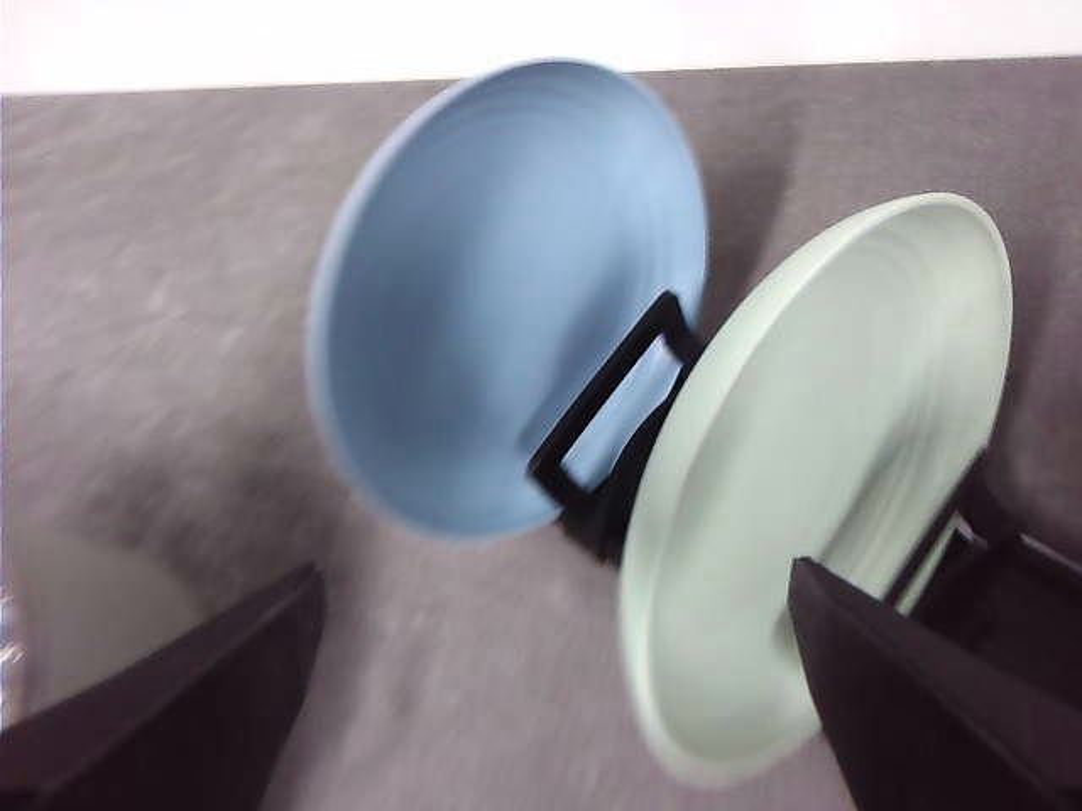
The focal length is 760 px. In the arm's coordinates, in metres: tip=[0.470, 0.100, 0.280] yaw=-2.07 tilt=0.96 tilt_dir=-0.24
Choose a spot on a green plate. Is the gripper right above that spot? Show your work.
Green plate: at (812, 509)
Spot straight below the gripper: (712, 727)
Offset right in the picture ≈ 0.043 m
Offset up in the picture ≈ 0.078 m
Picture right, in the arm's axes = (cos(yaw), sin(yaw)) = (cos(-2.07), sin(-2.07)) = (-0.479, -0.878)
Picture up, in the arm's axes = (-sin(yaw), cos(yaw)) = (0.878, -0.479)
Move = offset right × picture right + offset up × picture up = 0.043 × (-0.479, -0.878) + 0.078 × (0.878, -0.479) = (0.048, -0.075) m
New position = tip + move = (0.470, 0.100) + (0.048, -0.075) = (0.518, 0.025) m
Distance to move = √(0.048² + (-0.075)²) = 0.089 m
Lined up (within 0.02 m)? 0.089 ≥ 0.02, so no
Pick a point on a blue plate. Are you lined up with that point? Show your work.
Blue plate: at (509, 288)
Spot straight below the gripper: (712, 727)
Offset right in the picture ≈ -0.066 m
Offset up in the picture ≈ 0.177 m
Picture right, in the arm's axes = (cos(yaw), sin(yaw)) = (cos(-2.07), sin(-2.07)) = (-0.479, -0.878)
Picture up, in the arm's axes = (-sin(yaw), cos(yaw)) = (0.878, -0.479)
Move = offset right × picture right + offset up × picture up = -0.066 × (-0.479, -0.878) + 0.177 × (0.878, -0.479) = (0.187, -0.027) m
New position = tip + move = (0.470, 0.100) + (0.187, -0.027) = (0.657, 0.073) m
Distance to move = √(0.187² + (-0.027)²) = 0.189 m
Lined up (within 0.02 m)? 0.189 ≥ 0.02, so no
